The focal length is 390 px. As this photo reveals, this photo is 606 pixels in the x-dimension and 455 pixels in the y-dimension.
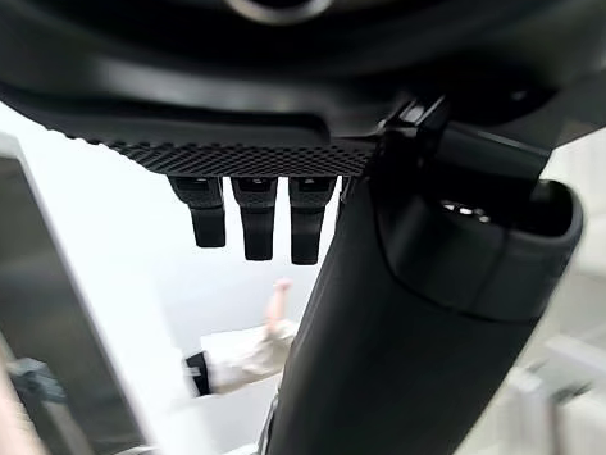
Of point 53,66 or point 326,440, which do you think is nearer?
point 53,66

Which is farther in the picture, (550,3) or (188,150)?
(188,150)

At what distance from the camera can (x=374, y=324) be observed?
0.063 meters

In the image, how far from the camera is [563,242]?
0.058 metres

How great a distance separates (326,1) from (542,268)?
0.047m

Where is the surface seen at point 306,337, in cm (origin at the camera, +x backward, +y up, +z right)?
(-7.5, -2.2, 0.1)

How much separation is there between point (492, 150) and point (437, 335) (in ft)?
0.096

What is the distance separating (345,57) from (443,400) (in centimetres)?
5.8

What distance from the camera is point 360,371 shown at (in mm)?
67

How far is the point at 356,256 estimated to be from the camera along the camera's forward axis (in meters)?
0.064

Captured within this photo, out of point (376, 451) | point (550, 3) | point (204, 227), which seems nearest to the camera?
point (550, 3)

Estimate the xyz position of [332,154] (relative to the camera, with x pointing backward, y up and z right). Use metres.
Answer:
(-0.085, 0.016, 0.006)

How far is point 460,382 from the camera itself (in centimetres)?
6.7

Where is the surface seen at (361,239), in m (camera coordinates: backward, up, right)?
(-0.064, -0.002, 0.010)

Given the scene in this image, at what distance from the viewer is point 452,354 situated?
0.209 ft

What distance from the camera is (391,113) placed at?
0.057 m

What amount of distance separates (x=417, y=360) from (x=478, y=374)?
0.011m

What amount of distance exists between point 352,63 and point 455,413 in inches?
2.43

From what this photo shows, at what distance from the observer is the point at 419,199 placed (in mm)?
57

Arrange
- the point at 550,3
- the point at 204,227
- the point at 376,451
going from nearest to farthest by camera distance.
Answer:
the point at 550,3 < the point at 376,451 < the point at 204,227

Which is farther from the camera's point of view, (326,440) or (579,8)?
(326,440)

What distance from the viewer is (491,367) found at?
0.215 feet
